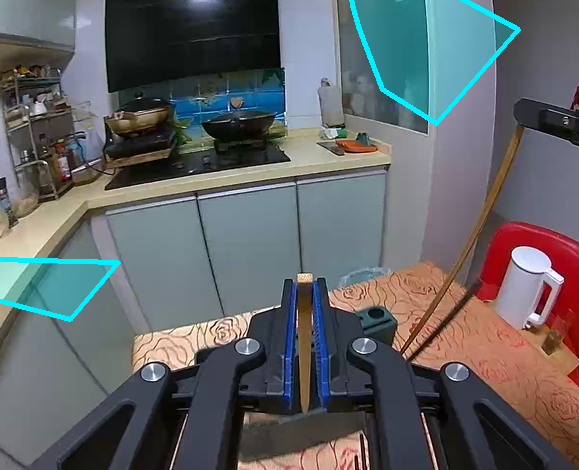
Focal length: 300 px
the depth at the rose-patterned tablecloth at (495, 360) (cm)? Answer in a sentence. I'd say 38.2 cm.
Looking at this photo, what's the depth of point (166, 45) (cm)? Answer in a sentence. The camera is 109.1 cm from point (166, 45).
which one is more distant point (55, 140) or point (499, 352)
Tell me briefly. Point (55, 140).
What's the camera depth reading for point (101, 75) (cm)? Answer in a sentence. Its depth is about 114.8 cm.
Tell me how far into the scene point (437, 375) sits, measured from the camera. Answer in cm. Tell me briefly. Close to 6.8 cm.
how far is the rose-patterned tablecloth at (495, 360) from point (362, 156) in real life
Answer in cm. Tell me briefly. About 90.7 cm apart.
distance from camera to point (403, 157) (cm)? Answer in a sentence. It's 103.6 cm away.
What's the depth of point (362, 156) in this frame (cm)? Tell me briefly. About 112.0 cm.
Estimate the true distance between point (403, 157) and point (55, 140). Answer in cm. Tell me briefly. approx 156.7 cm
